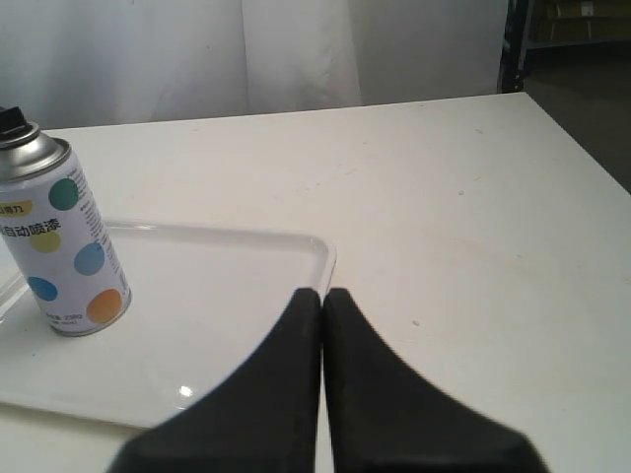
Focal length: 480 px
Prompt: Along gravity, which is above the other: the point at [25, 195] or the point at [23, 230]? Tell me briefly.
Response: The one that's higher is the point at [25, 195].

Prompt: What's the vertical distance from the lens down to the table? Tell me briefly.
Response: The lens's height over the table is 26.5 cm.

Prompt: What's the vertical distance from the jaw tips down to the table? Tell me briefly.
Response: The tool tip's height over the table is 17.0 cm.

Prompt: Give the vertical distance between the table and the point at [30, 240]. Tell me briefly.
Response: Measured up from the table, the point at [30, 240] is at 9.1 cm.

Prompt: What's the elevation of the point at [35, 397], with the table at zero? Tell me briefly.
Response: The point at [35, 397] is 0.0 cm above the table.

